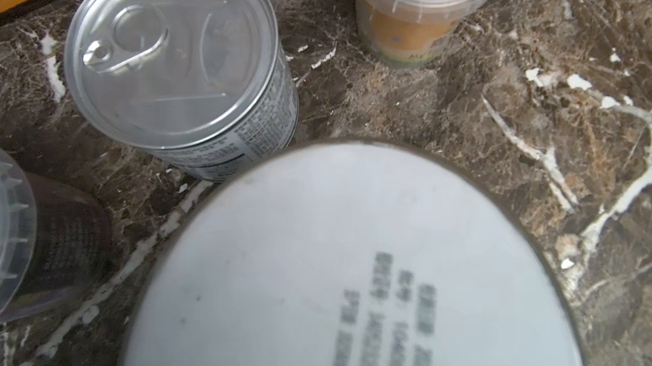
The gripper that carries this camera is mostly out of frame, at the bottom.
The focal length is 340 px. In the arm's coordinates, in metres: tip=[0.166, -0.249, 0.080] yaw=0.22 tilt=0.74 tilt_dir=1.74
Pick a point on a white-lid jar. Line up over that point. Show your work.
White-lid jar: pixel (354, 315)
Spot straight below the gripper: (352, 317)
Offset right in the picture ≈ -0.004 m
Offset up in the picture ≈ 0.016 m
Picture right, in the arm's axes = (cos(yaw), sin(yaw)) = (cos(0.22), sin(0.22)) = (0.976, 0.218)
Picture up, in the arm's axes = (-sin(yaw), cos(yaw)) = (-0.218, 0.976)
Move = offset right · picture right + offset up · picture up = -0.004 · (0.976, 0.218) + 0.016 · (-0.218, 0.976) = (-0.007, 0.015) m
Goal = tip + move = (0.166, -0.249) + (-0.007, 0.015) = (0.159, -0.234) m
Distance to move = √((-0.007)² + 0.015²) = 0.017 m
Lined up to begin with (within 0.02 m)? 0.017 < 0.02, so yes
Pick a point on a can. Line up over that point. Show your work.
Can: pixel (174, 61)
Spot straight below the gripper: (352, 317)
Offset right in the picture ≈ -0.067 m
Offset up in the picture ≈ 0.091 m
Picture right, in the arm's axes = (cos(yaw), sin(yaw)) = (cos(0.22), sin(0.22)) = (0.976, 0.218)
Picture up, in the arm's axes = (-sin(yaw), cos(yaw)) = (-0.218, 0.976)
Move = offset right · picture right + offset up · picture up = -0.067 · (0.976, 0.218) + 0.091 · (-0.218, 0.976) = (-0.085, 0.074) m
Goal = tip + move = (0.166, -0.249) + (-0.085, 0.074) = (0.081, -0.175) m
Distance to move = √((-0.085)² + 0.074²) = 0.113 m
Lined up to begin with (within 0.02 m)? 0.113 ≥ 0.02, so no
